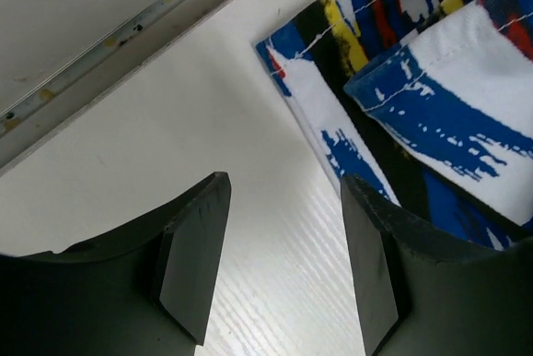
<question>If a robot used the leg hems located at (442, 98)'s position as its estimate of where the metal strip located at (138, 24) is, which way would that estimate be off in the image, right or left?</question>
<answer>right</answer>
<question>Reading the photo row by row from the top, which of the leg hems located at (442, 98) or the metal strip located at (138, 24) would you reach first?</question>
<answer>the metal strip</answer>
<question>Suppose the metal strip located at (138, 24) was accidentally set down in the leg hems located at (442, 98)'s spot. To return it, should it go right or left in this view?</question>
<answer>left</answer>
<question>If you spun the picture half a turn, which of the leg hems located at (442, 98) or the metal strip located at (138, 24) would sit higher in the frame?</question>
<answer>the leg hems</answer>
